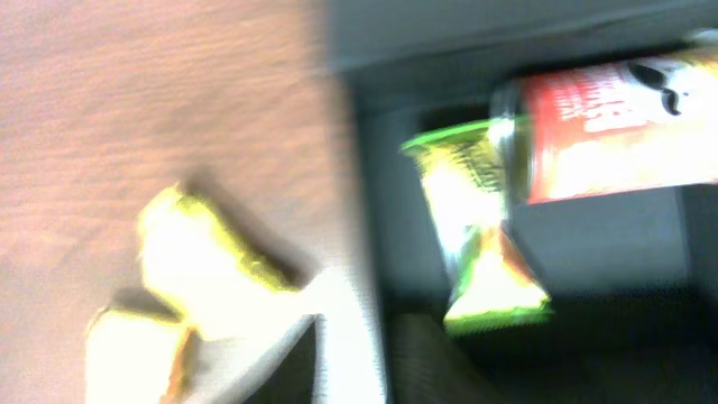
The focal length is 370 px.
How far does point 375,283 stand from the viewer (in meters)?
0.25

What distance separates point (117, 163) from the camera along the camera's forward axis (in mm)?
266

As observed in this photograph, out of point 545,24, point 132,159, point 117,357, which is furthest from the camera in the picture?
point 132,159

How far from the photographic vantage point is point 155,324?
0.24m

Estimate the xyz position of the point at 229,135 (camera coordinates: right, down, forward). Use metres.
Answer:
(-0.093, -0.047, 0.256)

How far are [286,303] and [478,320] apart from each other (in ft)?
0.42

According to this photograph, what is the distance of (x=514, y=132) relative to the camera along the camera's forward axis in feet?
0.68

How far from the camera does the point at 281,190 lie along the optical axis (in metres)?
0.25

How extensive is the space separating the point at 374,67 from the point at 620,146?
118 mm

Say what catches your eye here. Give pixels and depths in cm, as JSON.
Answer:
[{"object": "green packet", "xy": [482, 229], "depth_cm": 20.8}, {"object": "red can", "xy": [611, 128], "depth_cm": 16.3}]

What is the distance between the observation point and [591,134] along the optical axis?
0.539 ft

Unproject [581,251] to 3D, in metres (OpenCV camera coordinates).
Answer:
(0.140, 0.032, 0.231)

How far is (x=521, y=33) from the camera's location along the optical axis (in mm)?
157

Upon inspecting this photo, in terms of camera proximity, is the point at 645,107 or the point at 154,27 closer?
the point at 645,107

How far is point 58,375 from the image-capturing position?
0.28 metres

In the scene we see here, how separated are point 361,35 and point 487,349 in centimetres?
20.6

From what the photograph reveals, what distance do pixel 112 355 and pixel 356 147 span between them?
21.7 centimetres

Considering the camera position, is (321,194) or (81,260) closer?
(321,194)
